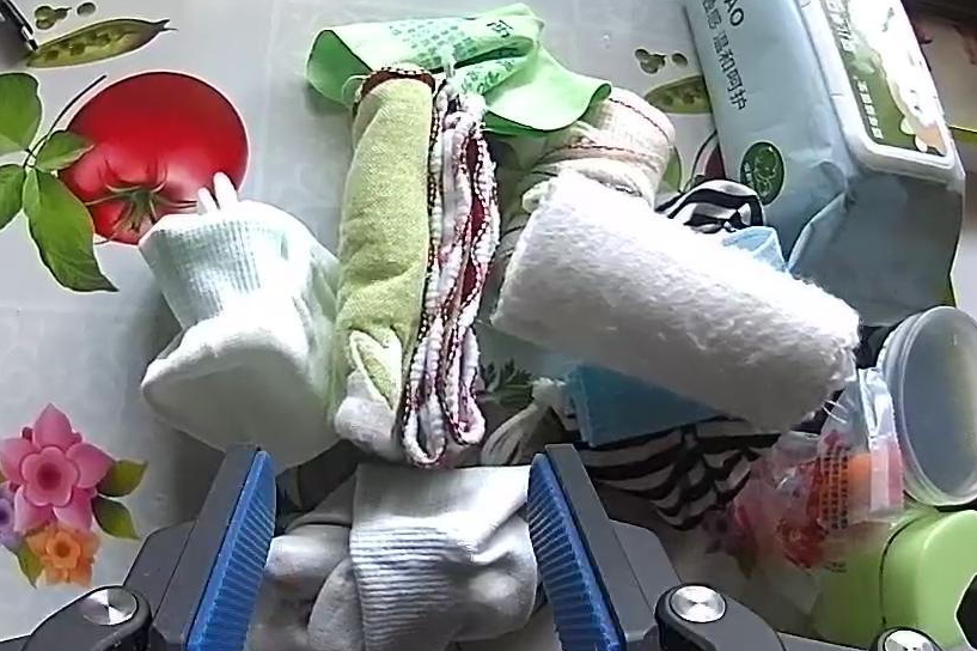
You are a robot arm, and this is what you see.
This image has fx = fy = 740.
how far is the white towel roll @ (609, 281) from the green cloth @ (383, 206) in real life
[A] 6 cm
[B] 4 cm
A
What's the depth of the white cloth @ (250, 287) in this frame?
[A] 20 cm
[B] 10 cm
A
